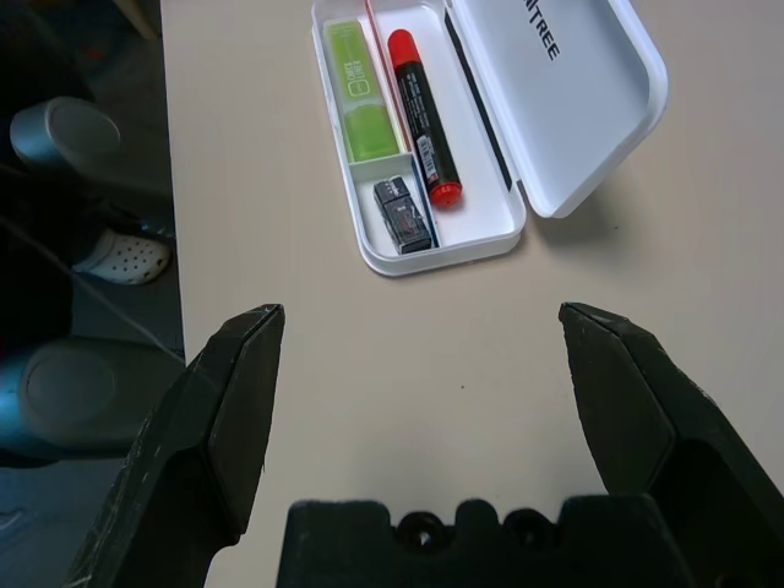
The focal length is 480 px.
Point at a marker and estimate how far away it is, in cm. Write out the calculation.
Location: (445, 189)
Edge pixels: (408, 123), (437, 114)
Span in the image = sqrt((437 - 408)^2 + (123 - 114)^2) = 30 px
Actual span ≈ 1.7 cm
Depth = focal length * actual span / span in the image = 480 * 1.7 / 30 = 27.2 cm
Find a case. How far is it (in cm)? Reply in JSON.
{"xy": [540, 119], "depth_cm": 23.9}
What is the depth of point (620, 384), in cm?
9.2
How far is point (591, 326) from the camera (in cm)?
10.5
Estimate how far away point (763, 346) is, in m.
0.225
